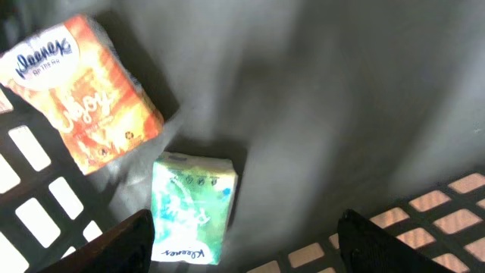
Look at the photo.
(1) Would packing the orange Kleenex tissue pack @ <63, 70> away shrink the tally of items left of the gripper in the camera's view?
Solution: yes
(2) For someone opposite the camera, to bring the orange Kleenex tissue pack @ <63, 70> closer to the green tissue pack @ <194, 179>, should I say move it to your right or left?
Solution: left
